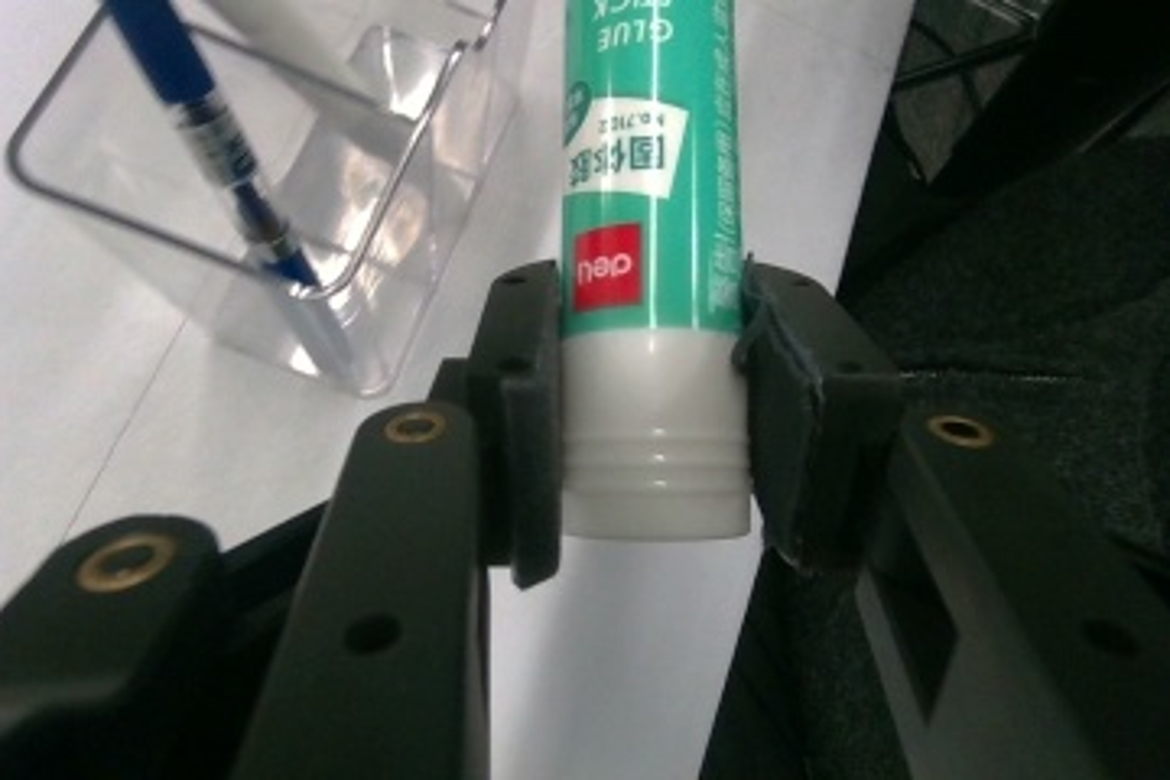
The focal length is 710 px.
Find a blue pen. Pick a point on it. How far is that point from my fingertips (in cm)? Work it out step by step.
Where the fingertips would meet: at (632, 359), depth ≈ 10.8 cm
Blue pen: at (219, 138), depth ≈ 14.7 cm
Forward = object depth − fingertip depth = 14.7 − 10.8 = 3.9 cm
Right of the fingertips ≈ -8.5 cm
Down from the fingertips ≈ -4.8 cm
Distance = √(forward² + right² + down²) = √(3.9² + (-8.5)² + (-4.8)²) = 10.5 cm
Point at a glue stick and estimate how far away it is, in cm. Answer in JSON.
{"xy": [648, 245], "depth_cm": 9.5}
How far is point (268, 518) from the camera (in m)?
0.210
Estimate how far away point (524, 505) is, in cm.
8.0
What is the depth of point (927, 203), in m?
0.336
